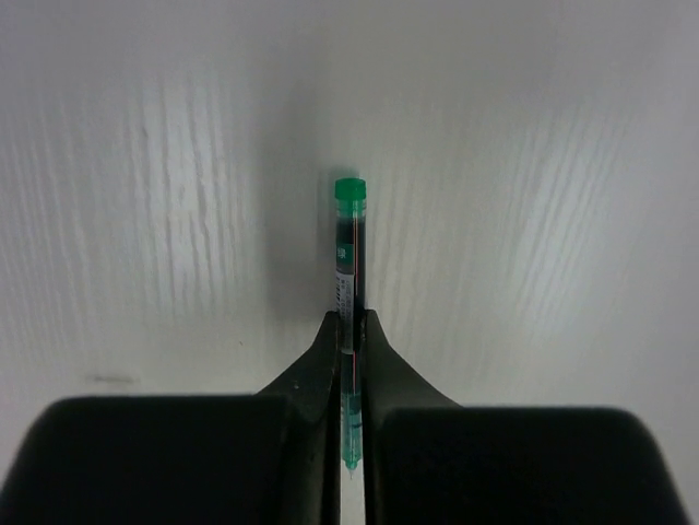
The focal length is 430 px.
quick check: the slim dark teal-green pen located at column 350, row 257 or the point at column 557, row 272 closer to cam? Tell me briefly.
The slim dark teal-green pen located at column 350, row 257.
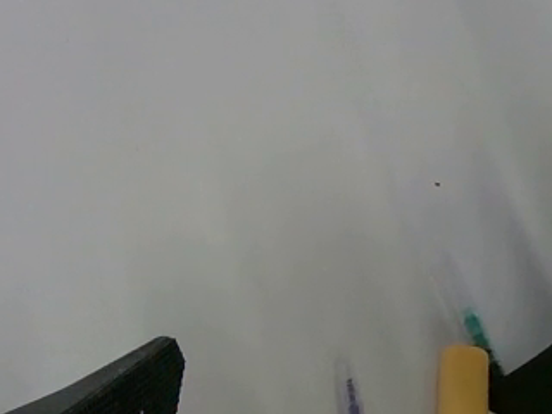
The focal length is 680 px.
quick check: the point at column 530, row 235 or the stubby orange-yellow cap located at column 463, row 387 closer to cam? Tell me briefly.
The stubby orange-yellow cap located at column 463, row 387.
